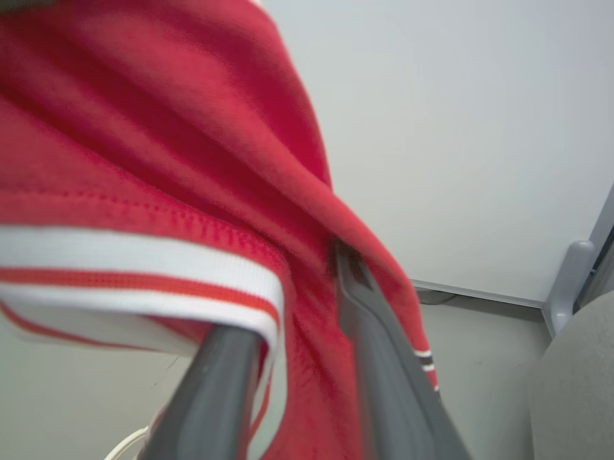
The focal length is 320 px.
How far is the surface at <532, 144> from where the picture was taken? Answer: 498 millimeters
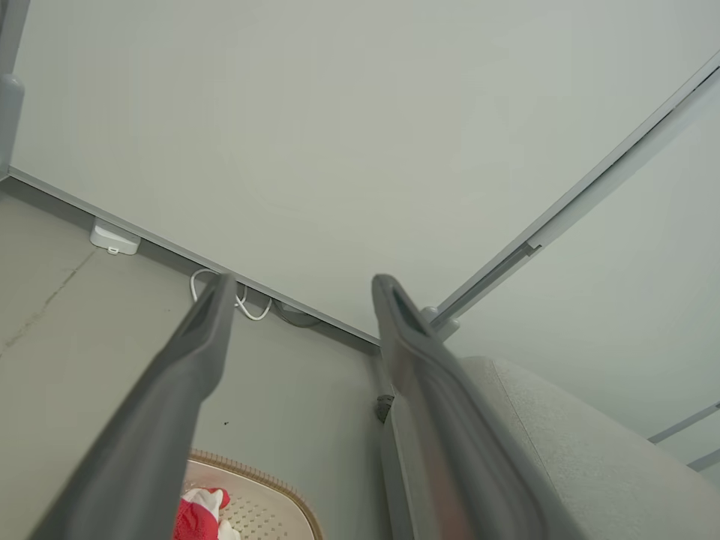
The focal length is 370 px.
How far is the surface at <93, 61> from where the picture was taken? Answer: 504 millimeters
